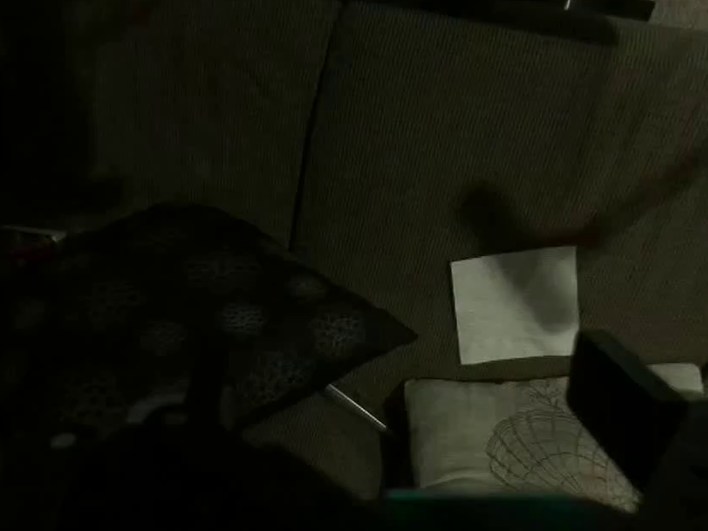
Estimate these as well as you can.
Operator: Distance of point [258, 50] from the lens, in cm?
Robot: I'd estimate 83.6 centimeters.
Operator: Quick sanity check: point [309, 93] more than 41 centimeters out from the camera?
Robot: yes
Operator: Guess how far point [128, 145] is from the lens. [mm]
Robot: It's about 898 millimeters away.
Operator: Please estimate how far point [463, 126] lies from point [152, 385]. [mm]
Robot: Looks like 508 millimeters.
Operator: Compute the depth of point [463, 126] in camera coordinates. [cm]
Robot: Somewhere near 83.7 centimeters.
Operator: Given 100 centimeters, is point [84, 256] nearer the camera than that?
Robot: yes
